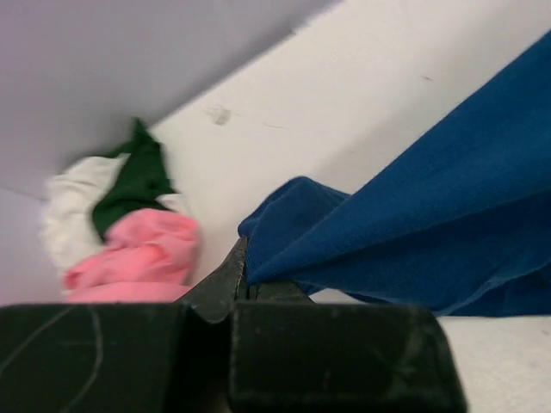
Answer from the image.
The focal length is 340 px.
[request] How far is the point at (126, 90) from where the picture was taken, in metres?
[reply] The depth is 0.446 m.
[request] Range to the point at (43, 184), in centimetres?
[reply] About 50.3 cm.
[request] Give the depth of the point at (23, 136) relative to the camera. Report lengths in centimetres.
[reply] Maybe 42.6 cm.
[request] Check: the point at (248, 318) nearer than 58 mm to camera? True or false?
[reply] True.
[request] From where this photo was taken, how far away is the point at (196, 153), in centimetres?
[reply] Depth: 47.4 cm.
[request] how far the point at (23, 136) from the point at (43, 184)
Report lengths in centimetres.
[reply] I get 9.9 cm.
